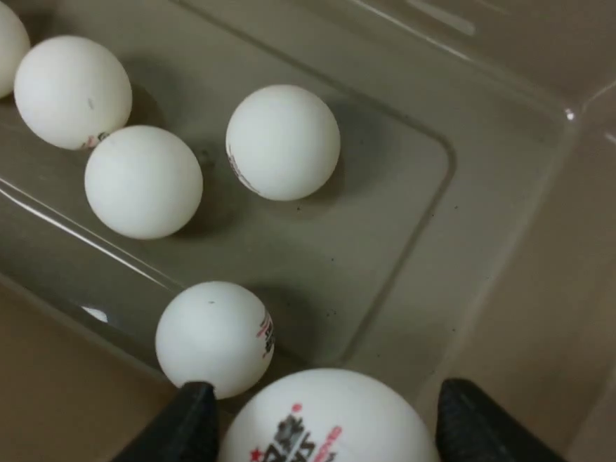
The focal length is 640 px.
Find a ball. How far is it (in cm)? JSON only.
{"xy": [215, 327], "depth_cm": 19.6}
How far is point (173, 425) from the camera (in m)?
0.10
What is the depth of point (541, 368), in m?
0.17
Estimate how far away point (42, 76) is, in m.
0.22
